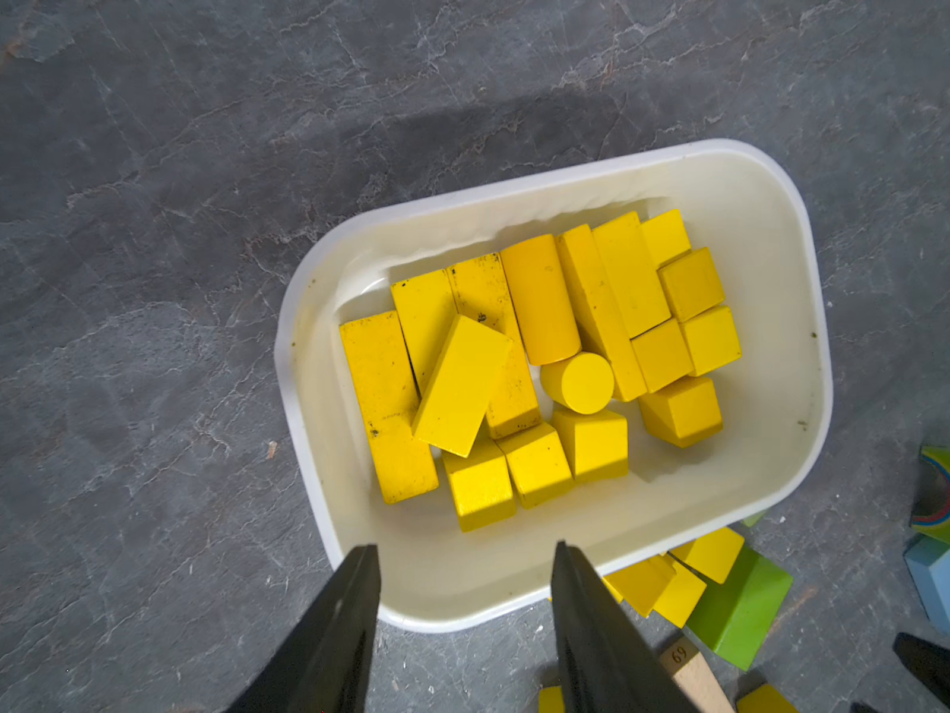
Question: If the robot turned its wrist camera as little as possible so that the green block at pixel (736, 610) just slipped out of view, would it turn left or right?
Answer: Left.

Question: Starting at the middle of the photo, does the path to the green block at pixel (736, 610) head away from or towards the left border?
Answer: Away from.

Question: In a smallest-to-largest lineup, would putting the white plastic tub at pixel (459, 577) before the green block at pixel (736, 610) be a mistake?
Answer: Yes.

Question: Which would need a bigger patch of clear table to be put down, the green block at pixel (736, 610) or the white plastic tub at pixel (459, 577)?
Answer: The white plastic tub.

